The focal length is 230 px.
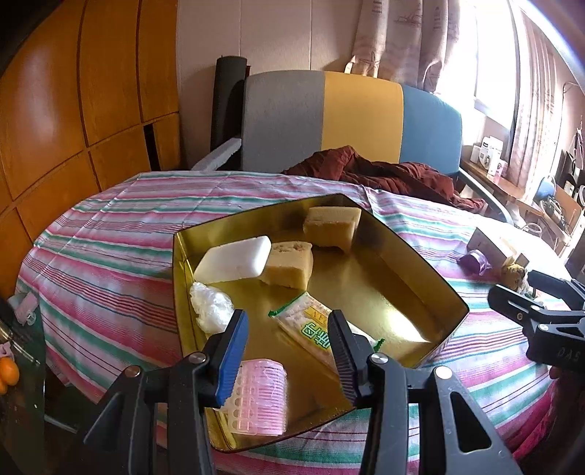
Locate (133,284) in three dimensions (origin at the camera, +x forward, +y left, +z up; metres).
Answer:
(0.272, 0.225, -0.042)

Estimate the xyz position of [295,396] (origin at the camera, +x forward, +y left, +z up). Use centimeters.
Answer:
(17.5, -0.7, -12.8)

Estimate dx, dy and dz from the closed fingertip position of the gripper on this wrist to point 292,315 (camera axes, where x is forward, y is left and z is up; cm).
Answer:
(8.4, -0.5, -2.4)

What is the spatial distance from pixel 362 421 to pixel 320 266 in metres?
0.202

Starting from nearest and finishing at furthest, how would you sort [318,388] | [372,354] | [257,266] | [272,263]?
[372,354], [318,388], [257,266], [272,263]

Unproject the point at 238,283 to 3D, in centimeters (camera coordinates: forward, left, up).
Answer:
(27.7, 6.2, -3.6)

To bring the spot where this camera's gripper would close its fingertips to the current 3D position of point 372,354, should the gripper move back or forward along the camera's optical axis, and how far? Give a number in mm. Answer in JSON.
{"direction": "back", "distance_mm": 55}

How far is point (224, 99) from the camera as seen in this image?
35.62 inches

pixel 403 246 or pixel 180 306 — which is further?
pixel 403 246

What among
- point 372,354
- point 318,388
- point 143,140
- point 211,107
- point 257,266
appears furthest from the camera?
point 211,107

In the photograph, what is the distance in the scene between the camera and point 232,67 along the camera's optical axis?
0.823 metres

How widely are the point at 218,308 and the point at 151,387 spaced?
15.4 cm

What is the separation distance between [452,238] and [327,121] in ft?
2.485

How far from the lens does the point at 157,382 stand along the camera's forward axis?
0.210 ft

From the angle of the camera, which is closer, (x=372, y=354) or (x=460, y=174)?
(x=372, y=354)

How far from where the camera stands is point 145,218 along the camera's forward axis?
40.5cm

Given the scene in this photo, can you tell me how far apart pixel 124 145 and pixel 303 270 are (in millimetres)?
1015

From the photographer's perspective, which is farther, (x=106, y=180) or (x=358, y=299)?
(x=106, y=180)

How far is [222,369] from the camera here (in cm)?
7.2

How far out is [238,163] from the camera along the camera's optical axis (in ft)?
3.336

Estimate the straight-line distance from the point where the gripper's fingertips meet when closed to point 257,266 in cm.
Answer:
11.1

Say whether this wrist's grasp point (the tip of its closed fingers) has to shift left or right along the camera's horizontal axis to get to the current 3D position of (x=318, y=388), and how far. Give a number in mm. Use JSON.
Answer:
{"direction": "right", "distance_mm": 29}

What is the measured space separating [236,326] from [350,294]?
0.195 metres

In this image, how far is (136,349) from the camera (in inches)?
7.76

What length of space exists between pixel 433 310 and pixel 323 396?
6.64 inches

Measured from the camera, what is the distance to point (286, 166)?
3.260 ft

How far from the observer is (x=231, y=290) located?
10.59 inches
